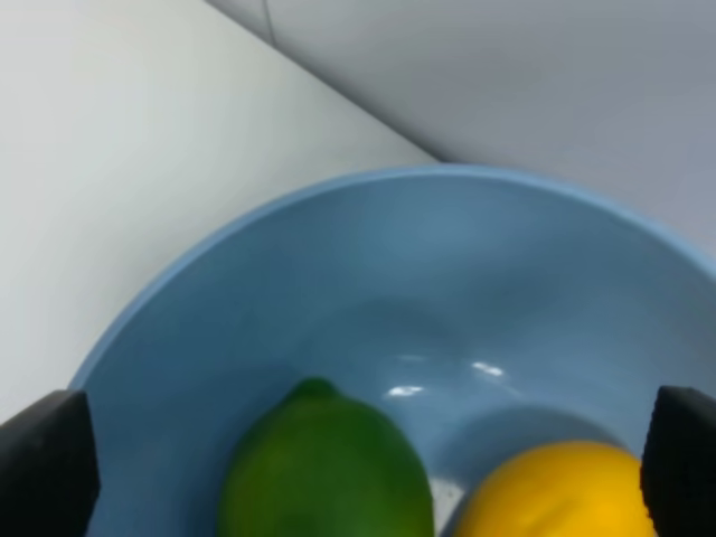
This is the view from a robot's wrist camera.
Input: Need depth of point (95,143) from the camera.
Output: 30.9 cm
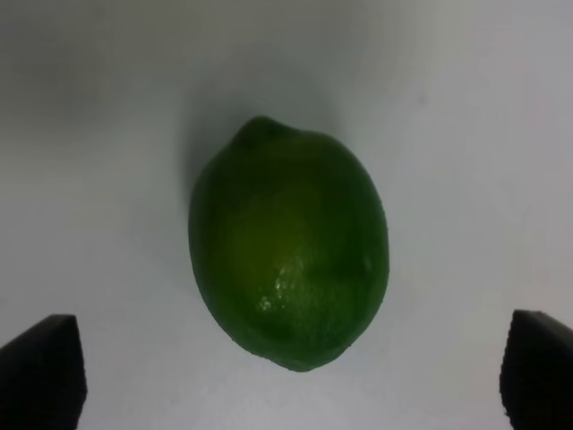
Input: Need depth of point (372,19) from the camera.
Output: 20.9 cm
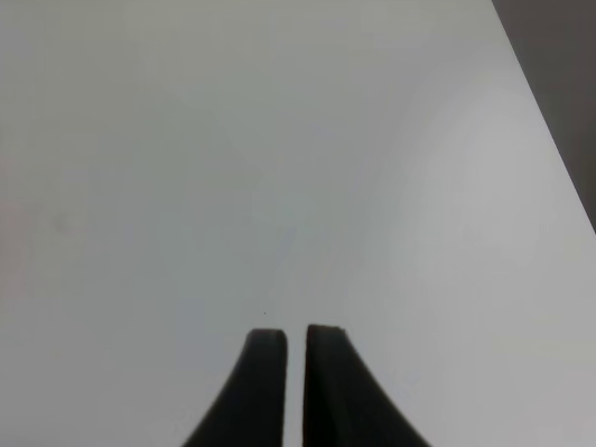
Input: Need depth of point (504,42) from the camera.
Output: 64.3 cm
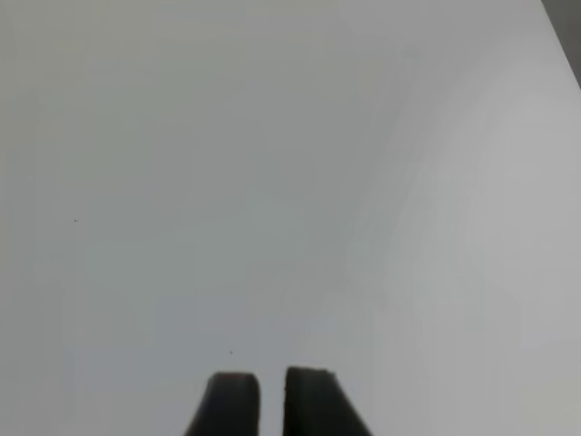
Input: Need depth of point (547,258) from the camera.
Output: 49.5 cm
